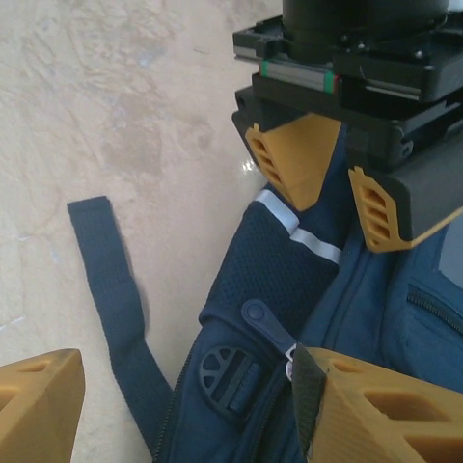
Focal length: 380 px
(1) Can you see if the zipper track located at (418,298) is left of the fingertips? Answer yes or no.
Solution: no
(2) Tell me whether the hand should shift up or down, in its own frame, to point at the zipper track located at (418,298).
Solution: down
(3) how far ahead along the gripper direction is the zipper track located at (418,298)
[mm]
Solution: approximately 83 mm
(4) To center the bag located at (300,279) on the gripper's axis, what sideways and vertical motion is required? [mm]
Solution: right 59 mm; down 45 mm
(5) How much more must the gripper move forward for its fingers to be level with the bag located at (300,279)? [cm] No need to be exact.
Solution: approximately 10 cm
